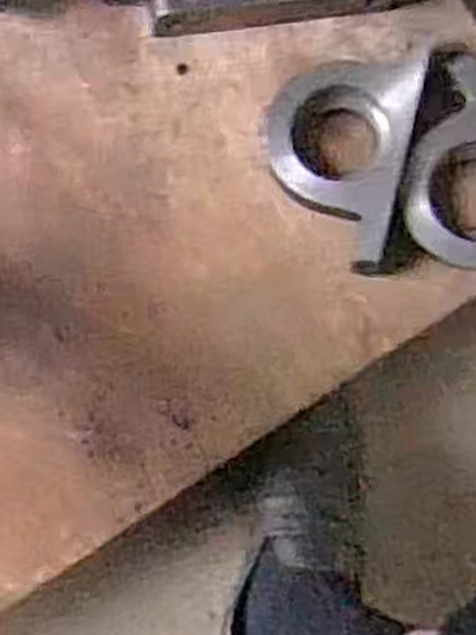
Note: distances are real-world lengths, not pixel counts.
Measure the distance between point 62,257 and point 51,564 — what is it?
0.183 meters

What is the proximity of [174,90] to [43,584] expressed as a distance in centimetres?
31.4

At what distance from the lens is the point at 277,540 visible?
61.1 centimetres

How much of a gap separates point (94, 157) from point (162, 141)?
4.5 centimetres

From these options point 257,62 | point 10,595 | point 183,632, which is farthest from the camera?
point 183,632

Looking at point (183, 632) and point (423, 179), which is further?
point (183, 632)

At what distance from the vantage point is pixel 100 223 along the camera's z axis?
0.570 m

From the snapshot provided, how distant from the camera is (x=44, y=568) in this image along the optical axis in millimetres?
549

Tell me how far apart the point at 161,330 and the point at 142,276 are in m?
0.036

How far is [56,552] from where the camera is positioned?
55.1cm

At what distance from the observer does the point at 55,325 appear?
561 millimetres

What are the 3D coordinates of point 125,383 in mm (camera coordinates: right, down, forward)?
(-69, 39, 563)

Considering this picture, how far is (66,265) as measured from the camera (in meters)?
0.565

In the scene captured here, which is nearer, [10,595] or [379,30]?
[10,595]

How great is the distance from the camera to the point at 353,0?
584 mm

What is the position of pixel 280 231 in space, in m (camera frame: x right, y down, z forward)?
(0.026, -0.055, 0.587)

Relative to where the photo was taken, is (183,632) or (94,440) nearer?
(94,440)

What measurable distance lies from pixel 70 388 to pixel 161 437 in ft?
0.205

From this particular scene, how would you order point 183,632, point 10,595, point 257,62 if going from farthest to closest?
1. point 183,632
2. point 257,62
3. point 10,595

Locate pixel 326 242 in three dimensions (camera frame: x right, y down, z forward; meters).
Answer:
(0.056, -0.048, 0.585)

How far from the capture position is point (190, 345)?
1.879ft

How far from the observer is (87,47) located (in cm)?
57.5

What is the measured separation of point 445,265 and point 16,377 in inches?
10.82
